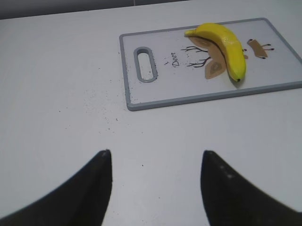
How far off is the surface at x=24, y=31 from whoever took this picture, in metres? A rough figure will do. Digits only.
0.60
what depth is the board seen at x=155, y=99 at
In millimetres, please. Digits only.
429
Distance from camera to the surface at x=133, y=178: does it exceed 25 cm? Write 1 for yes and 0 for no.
1
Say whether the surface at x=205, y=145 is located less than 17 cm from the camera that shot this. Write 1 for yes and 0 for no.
0
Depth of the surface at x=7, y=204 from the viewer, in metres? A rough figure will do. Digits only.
0.33
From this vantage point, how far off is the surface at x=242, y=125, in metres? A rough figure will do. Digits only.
0.39
